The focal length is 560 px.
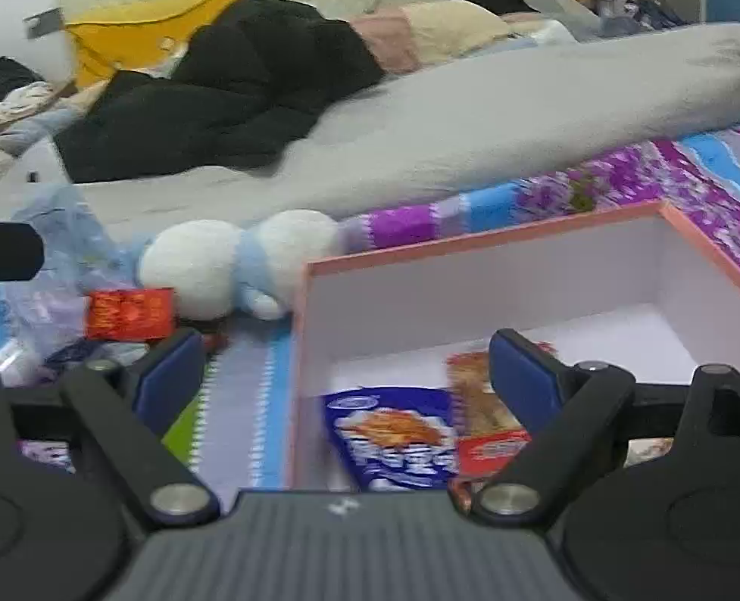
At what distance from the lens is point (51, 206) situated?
58.2cm

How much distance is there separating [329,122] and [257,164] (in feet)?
0.578

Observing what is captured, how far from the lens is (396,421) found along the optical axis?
0.426 metres

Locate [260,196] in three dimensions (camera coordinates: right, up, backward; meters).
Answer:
(-0.153, 0.143, -0.763)

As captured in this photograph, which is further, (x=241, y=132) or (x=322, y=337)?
(x=241, y=132)

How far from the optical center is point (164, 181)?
0.831 meters

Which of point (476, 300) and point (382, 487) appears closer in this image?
point (382, 487)

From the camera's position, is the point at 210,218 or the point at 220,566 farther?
the point at 210,218

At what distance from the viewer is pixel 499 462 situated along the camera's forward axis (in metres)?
0.385

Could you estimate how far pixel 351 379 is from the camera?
1.707 feet

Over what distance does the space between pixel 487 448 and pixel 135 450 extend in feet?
1.184

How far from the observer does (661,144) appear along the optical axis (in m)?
0.751

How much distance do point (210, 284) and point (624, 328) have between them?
1.355 feet

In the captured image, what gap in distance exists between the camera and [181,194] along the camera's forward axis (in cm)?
79.5

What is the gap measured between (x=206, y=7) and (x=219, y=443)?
1.604 metres

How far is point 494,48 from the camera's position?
1.125m

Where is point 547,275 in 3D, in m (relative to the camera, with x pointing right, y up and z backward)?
(0.163, 0.020, -0.499)

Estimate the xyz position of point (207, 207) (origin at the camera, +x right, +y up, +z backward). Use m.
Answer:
(-0.229, 0.127, -0.760)

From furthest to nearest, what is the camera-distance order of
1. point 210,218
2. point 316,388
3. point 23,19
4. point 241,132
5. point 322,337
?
point 23,19 → point 241,132 → point 210,218 → point 322,337 → point 316,388

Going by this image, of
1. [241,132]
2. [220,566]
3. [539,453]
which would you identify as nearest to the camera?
[220,566]

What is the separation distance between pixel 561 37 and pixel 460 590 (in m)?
1.279

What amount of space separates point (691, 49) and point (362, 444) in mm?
924

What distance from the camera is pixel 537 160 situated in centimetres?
71.7
